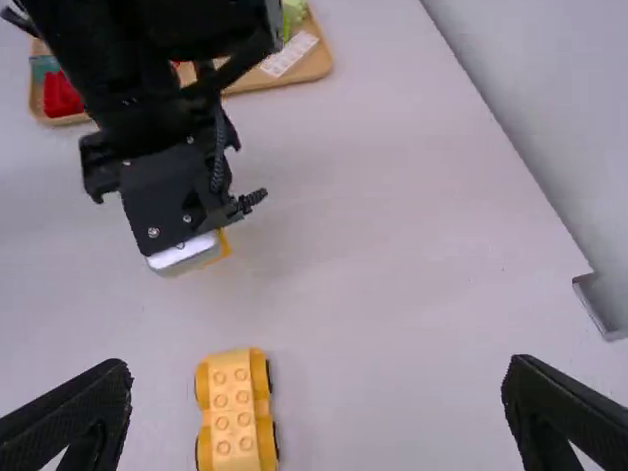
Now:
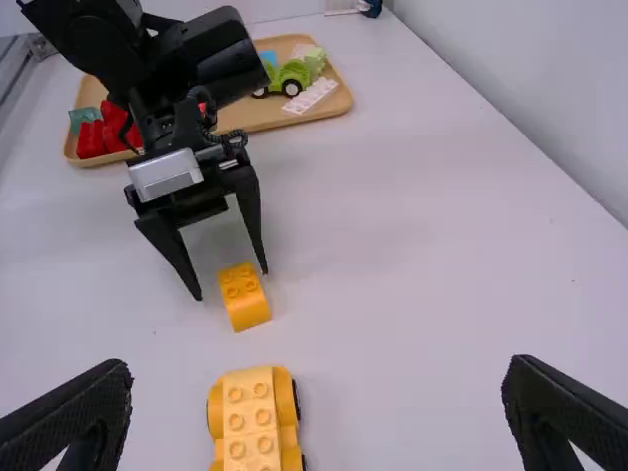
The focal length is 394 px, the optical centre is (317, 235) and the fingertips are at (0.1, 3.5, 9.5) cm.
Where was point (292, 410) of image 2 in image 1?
[265, 386]
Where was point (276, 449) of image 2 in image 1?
[253, 422]
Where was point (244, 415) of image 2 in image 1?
[227, 395]
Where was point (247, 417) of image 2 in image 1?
[229, 397]
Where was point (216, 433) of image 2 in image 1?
[203, 403]
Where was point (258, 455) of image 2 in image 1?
[238, 428]
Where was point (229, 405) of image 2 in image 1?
[214, 386]
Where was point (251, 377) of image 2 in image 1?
[232, 363]
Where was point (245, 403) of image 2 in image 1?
[228, 385]
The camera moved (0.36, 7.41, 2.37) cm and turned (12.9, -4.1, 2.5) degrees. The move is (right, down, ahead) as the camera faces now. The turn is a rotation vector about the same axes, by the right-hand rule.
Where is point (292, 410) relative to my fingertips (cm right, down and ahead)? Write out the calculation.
In image 1: (265, 386)
Lens distortion: small
With the camera's turn undone = (265, 386) rotated by (-12.9, 4.1, -2.5) degrees = (298, 500)
Disparity in y = 500 - 410 = 90 px
Pixels from centre = 500 - 235 = 265 px
Depth = (focal length * move down - pixels from centre * move ahead) / disparity = (394 * 7.41 - 265 * 2.37) / 90 = (2919.54 - 628.05) / 90 = 2291.49 / 90 = 25.5 cm
Right of the camera = (x - centre x) * depth / focal length = (292 - 317) * 25.5 / 394 = -1.6 cm
Down from the camera = (y - centre y) * depth / focal length = (410 - 235) * 25.5 / 394 = 11.3 cm
Offset = (right, down, depth) - fingertips = (-1.6, 11.3, 25.5) - (0.1, 3.5, 9.5) = (-1.7, 7.8, 16.0) cm
Is that point where the fingertips would close? no
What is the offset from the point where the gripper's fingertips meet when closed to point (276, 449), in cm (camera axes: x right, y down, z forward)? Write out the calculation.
In image 1: (253, 422)
Lens distortion: small
With the camera's turn undone = (253, 422) rotated by (-12.9, 4.1, -2.5) degrees = (286, 546)
Disparity in y = 546 - 449 = 97 px
Pixels from centre = 546 - 235 = 311 px
Depth = (focal length * move down - pixels from centre * move ahead) / disparity = (394 * 7.41 - 311 * 2.37) / 97 = (2919.54 - 737.07) / 97 = 2182.47 / 97 = 22.5 cm
Right of the camera = (x - centre x) * depth / focal length = (276 - 317) * 22.5 / 394 = -2.3 cm
Down from the camera = (y - centre y) * depth / focal length = (449 - 235) * 22.5 / 394 = 12.2 cm
Offset = (right, down, depth) - fingertips = (-2.3, 12.2, 22.5) - (0.1, 3.5, 9.5) = (-2.4, 8.7, 13.0) cm
Is that point where the fingertips would close? no
